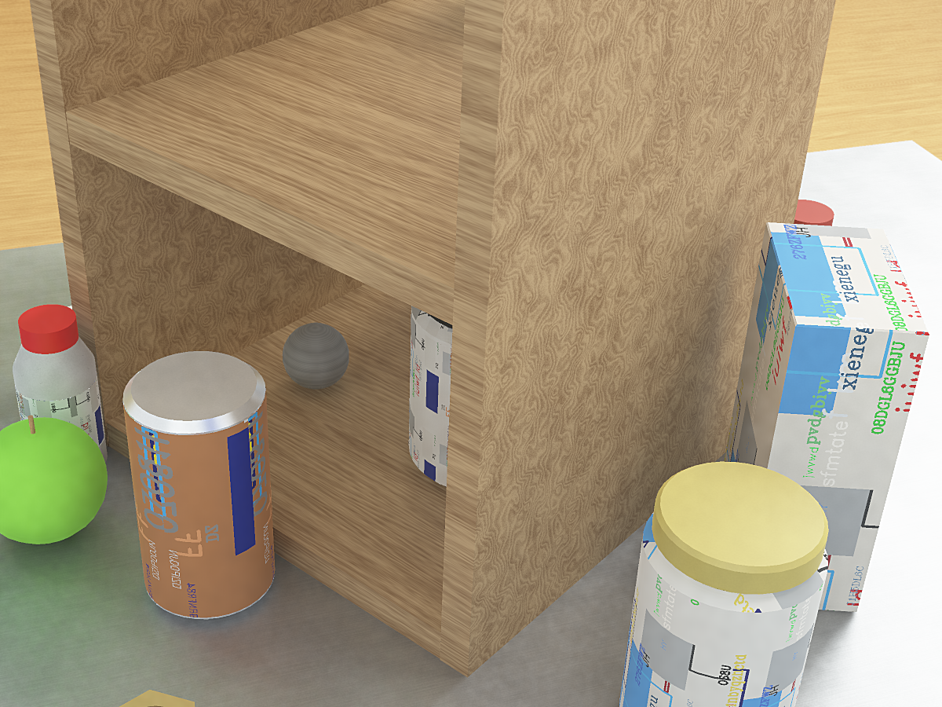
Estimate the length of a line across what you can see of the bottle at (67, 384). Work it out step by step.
Actual span ≈ 4.3 cm
Endpoints: (16, 391), (97, 380)
Span in the image = sqrt((97 - 16)^2 + (391 - 380)^2) = 82 px
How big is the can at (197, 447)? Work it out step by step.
Actual span ≈ 13.3 cm
Endpoints: (192, 351), (206, 618)
Span in the image = sqrt((206 - 192)^2 + (618 - 351)^2) = 267 px
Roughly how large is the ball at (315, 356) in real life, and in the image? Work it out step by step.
Actual span ≈ 3.9 cm
Endpoints: (315, 323), (315, 389)
Span in the image = 389 - 323 = 66 px
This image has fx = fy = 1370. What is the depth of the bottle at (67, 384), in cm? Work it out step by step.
Depth = focal length * actual span / span in the image = 1370 * 4.3 / 82 = 71.8 cm
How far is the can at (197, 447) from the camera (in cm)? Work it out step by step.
Depth = focal length * actual span / span in the image = 1370 * 13.3 / 267 = 68.2 cm
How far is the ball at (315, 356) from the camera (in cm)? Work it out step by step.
Depth = focal length * actual span / span in the image = 1370 * 3.9 / 66 = 81.0 cm
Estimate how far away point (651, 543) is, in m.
0.578
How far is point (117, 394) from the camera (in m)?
0.790
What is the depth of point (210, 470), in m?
0.632
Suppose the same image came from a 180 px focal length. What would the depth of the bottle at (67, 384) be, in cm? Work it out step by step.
Depth = focal length * actual span / span in the image = 180 * 4.3 / 82 = 9.4 cm
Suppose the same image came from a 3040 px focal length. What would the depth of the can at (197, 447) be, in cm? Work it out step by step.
Depth = focal length * actual span / span in the image = 3040 * 13.3 / 267 = 151.4 cm
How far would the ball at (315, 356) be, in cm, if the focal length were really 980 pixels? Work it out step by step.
Depth = focal length * actual span / span in the image = 980 * 3.9 / 66 = 57.9 cm
